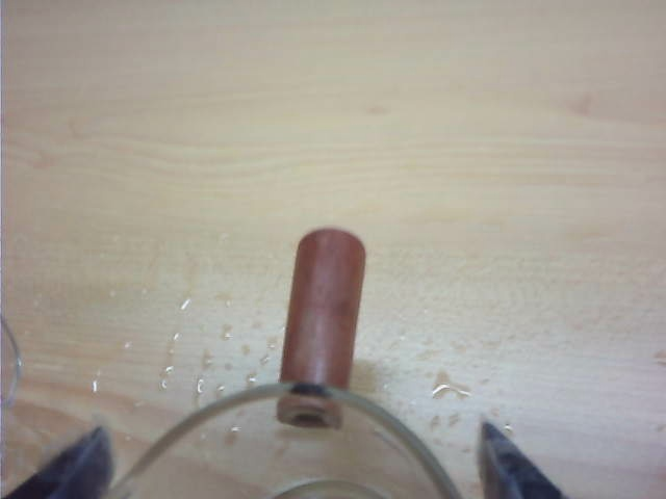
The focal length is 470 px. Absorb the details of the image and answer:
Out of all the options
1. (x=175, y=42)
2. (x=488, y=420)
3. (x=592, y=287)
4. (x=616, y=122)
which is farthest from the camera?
(x=175, y=42)

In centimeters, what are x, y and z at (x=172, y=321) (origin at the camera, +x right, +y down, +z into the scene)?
(-5.7, 2.5, 16.2)

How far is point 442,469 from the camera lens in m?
0.122

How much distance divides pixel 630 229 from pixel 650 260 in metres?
0.014

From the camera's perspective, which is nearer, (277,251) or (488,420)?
(488,420)

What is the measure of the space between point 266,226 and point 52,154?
13.2 centimetres

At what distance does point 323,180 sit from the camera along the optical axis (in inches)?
7.91

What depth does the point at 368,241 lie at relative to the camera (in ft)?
0.575

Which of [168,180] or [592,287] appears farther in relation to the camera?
[168,180]

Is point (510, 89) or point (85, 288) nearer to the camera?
point (85, 288)

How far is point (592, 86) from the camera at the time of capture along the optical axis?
0.221 metres

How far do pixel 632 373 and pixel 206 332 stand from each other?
12.8 cm

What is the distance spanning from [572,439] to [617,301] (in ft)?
0.158

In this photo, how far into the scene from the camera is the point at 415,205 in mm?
184

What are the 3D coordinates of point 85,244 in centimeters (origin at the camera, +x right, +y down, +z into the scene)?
(-10.2, -0.1, 19.2)

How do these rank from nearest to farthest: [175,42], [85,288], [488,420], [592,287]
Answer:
[488,420], [592,287], [85,288], [175,42]

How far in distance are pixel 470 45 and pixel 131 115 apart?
18.7 cm

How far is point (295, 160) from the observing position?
0.695 ft

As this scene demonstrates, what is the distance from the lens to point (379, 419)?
5.20 inches

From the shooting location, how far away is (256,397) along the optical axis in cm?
13.9

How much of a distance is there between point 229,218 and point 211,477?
9.9 cm

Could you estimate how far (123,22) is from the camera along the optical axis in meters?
0.337

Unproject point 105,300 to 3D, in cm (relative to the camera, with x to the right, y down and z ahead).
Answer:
(-8.4, 1.9, 17.2)
